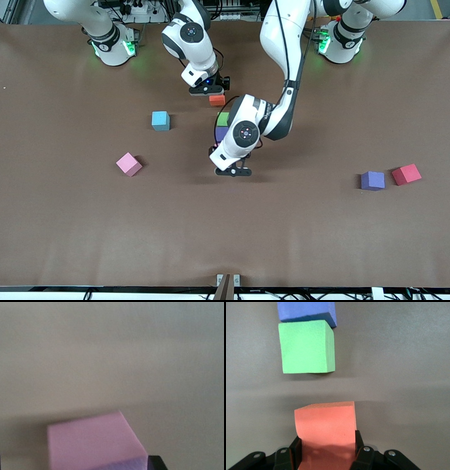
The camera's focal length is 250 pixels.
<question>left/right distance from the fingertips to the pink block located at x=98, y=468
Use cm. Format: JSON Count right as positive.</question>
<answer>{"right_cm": 1.5}</answer>
